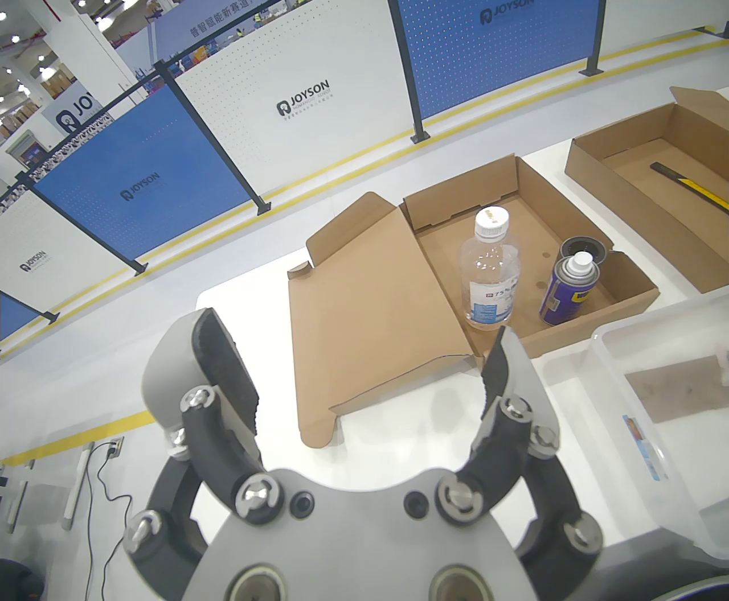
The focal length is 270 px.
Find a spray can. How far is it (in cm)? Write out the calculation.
Position in the image: (576, 274)
Opposite edges: (551, 277), (585, 299)
Size in pixels = √((585 - 551)² + (299 - 277)²) = 40 px
True size ≈ 4.4 cm
Distance from the camera = focal length × true size / size in pixels = 270 × 4.4 / 40 = 29.7 cm
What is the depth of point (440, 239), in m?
0.499
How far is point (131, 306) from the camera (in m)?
2.330
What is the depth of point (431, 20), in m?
1.639
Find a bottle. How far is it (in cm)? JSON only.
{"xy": [490, 255], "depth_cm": 27.8}
